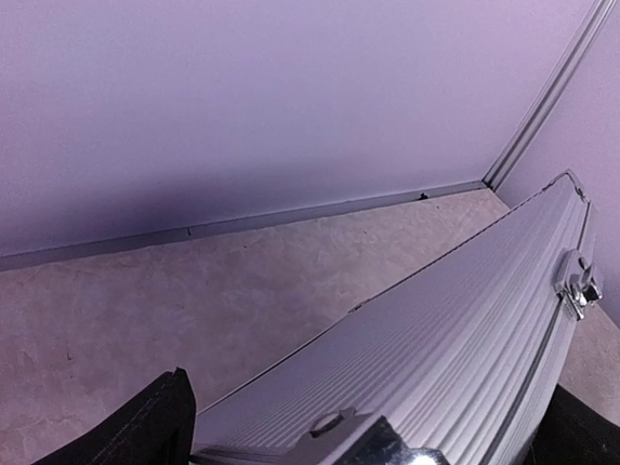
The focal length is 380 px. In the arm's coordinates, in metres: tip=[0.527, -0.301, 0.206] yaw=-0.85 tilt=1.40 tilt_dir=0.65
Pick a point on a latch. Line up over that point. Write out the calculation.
Latch: pixel (578, 283)
Going straight down, the gripper lands: below the picture
Error right in the picture ≈ 0.055 m
Error up in the picture ≈ 0.018 m
Picture right, in the arm's axes = (cos(yaw), sin(yaw)) = (cos(-0.85), sin(-0.85)) = (0.660, -0.751)
Picture up, in the arm's axes = (-sin(yaw), cos(yaw)) = (0.751, 0.660)
Move = error right × picture right + error up × picture up = 0.055 × (0.660, -0.751) + 0.018 × (0.751, 0.660) = (0.050, -0.029) m
New position = tip + move = (0.527, -0.301) + (0.050, -0.029) = (0.577, -0.330) m
Distance to move = √(0.050² + (-0.029)²) = 0.058 m
Lined up before moving (within 0.02 m)? 0.058 ≥ 0.02, so no
